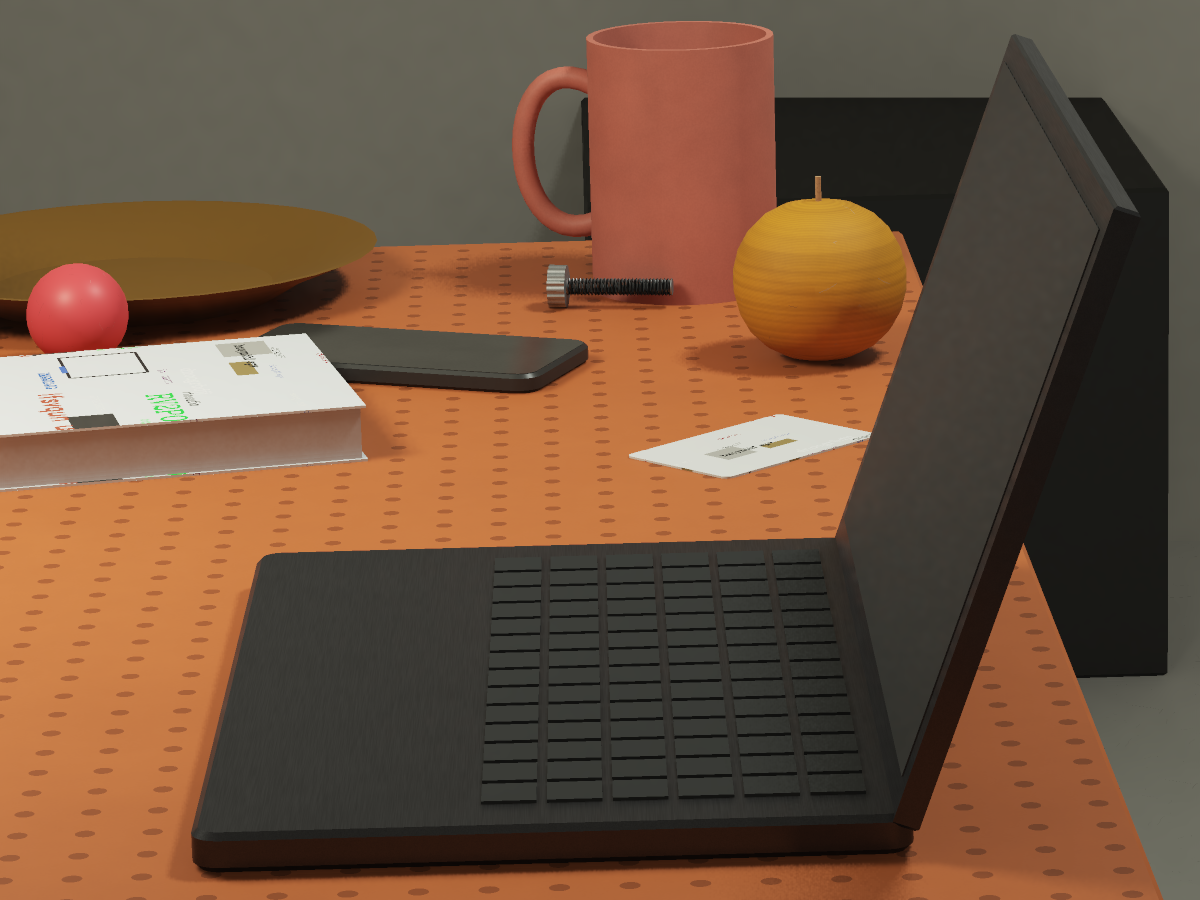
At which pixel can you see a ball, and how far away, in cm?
[77,310], 192.6 cm

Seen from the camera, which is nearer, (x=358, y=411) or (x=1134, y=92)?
(x=358, y=411)

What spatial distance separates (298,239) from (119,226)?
9.5 cm

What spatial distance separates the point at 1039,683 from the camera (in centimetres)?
147.3

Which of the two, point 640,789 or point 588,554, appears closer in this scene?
point 640,789

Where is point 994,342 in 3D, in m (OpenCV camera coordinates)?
(0.119, -0.032, 1.396)

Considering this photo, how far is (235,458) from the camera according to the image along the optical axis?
1.766 meters

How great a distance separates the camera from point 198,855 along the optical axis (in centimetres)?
131.7

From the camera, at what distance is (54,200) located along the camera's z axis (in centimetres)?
513.2

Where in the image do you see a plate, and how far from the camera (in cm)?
(177, 253), 214.7 cm

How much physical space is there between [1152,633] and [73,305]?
2.731 m

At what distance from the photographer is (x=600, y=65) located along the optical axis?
202.7 cm

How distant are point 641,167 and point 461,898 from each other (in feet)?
2.541

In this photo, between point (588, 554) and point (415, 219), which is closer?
point (588, 554)

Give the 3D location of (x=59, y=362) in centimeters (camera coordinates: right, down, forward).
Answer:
(-21.7, -3.5, 185.7)

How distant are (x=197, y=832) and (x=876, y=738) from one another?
0.686ft

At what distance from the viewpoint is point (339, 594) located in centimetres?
155.2

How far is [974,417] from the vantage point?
1390mm

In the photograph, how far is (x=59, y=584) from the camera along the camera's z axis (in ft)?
5.309
